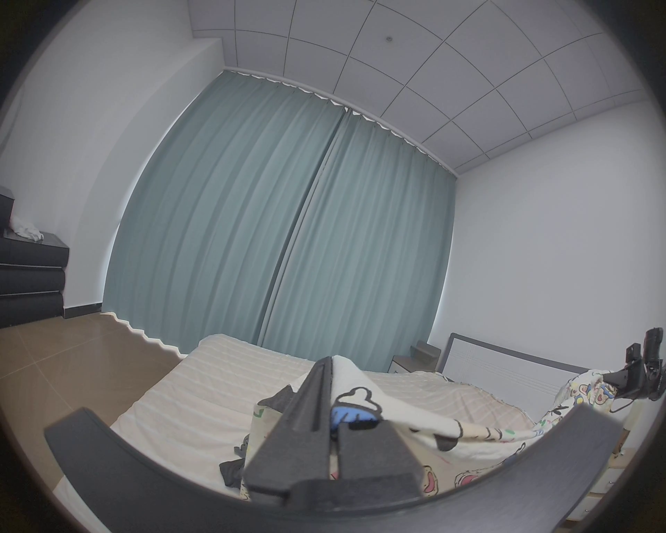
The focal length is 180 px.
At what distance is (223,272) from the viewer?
125.2cm

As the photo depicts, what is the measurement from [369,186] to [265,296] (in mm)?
1374

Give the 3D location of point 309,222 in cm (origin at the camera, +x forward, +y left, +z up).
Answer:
(145.3, 18.9, 36.4)

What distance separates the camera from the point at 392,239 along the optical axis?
5.498 feet

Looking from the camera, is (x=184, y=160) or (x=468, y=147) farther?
(x=468, y=147)

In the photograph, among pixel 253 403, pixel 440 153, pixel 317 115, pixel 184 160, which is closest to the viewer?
pixel 253 403

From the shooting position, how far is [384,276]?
1633 mm

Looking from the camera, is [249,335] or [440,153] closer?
[249,335]

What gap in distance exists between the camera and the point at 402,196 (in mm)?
1744

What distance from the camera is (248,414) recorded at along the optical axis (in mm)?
482

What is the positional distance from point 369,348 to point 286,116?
2384mm

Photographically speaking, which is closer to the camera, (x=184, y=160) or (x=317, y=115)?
(x=184, y=160)

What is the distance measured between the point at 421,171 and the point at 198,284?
2.553 m

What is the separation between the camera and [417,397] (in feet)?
3.101

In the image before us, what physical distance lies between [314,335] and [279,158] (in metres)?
1.545

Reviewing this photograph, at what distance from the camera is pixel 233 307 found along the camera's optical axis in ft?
4.129

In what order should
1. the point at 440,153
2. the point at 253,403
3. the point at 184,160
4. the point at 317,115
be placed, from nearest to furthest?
the point at 253,403, the point at 184,160, the point at 317,115, the point at 440,153

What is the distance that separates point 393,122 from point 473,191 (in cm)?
126.7

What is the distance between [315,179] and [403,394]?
1780 millimetres

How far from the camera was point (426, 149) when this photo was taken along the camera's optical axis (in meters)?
1.858

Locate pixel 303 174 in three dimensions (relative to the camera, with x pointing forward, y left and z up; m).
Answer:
(1.451, 0.251, 0.803)

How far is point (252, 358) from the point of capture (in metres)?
0.903

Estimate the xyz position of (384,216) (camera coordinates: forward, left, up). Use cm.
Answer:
(166.5, -50.5, 47.9)
